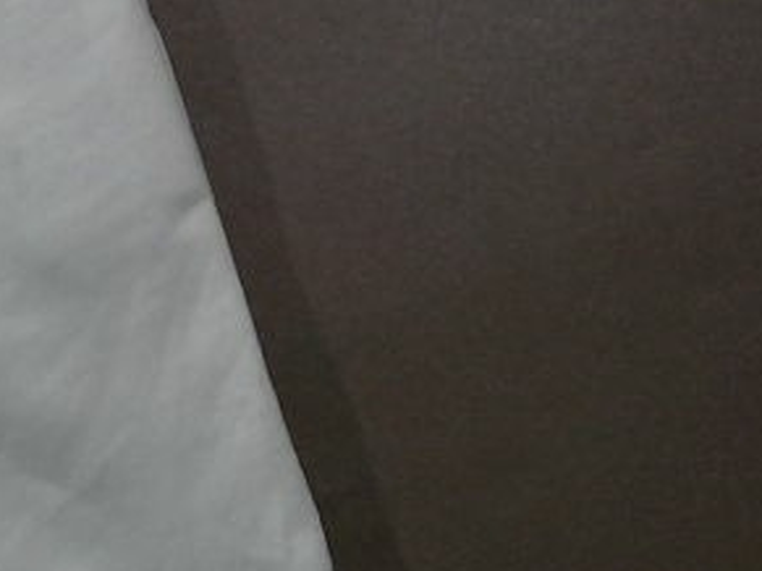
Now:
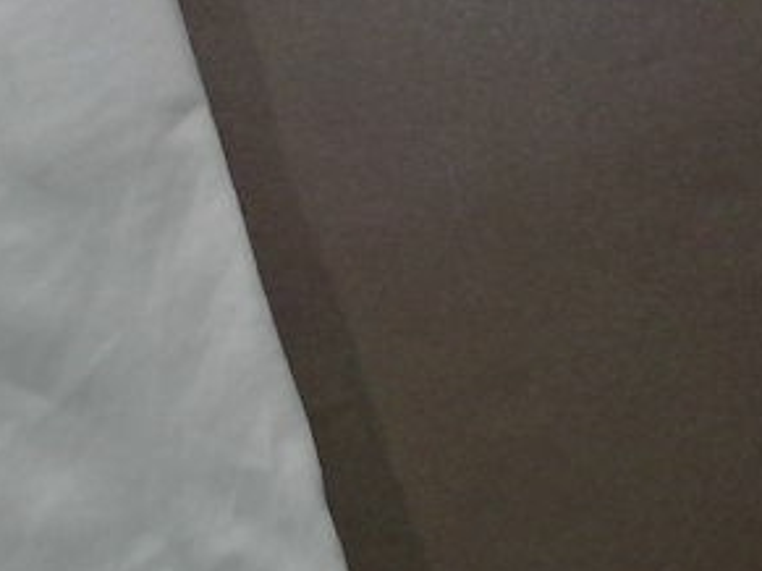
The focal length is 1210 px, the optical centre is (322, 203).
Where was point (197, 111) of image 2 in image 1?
[203, 204]
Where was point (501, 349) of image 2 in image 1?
[503, 435]
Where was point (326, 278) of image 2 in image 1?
[331, 366]
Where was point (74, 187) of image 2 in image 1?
[84, 278]
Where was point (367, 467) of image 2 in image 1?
[376, 553]
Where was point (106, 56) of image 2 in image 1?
[111, 147]
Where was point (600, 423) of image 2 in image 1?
[600, 507]
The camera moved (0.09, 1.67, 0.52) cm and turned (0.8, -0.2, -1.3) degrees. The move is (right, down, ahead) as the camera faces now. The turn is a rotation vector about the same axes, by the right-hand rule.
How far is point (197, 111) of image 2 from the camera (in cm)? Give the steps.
In image 1: (203, 204)
Lens distortion: small
Corrected for the turn = (203, 204) rotated by (-0.8, 0.2, 1.3) degrees = (207, 218)
Disparity in y = 218 − 111 = 107 px
Pixels from centre = 218 − 203 = 15 px
Depth = (focal length × move down − pixels from centre × move ahead) / disparity = (1210 × 1.67 − 15 × 0.52) / 107 = (2020.7 − 7.8) / 107 = 2012.9 / 107 = 18.8 cm
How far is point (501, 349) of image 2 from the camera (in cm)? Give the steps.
In image 1: (503, 435)
Lens distortion: small
Corrected for the turn = (503, 435) rotated by (-0.8, 0.2, 1.3) degrees = (502, 457)
Disparity in y = 457 − 349 = 108 px
Pixels from centre = 457 − 203 = 254 px
Depth = (focal length × move down − pixels from centre × move ahead) / disparity = (1210 × 1.67 − 254 × 0.52) / 108 = (2020.7 − 132.08) / 108 = 1888.62 / 108 = 17.5 cm
